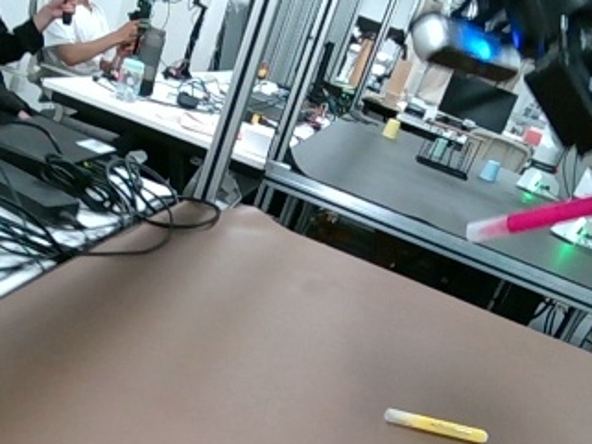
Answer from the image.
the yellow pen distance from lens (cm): 80.7
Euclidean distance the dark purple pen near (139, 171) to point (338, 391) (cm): No dark purple pen in view.
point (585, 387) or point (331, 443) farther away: point (585, 387)
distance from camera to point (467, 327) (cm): 117.3
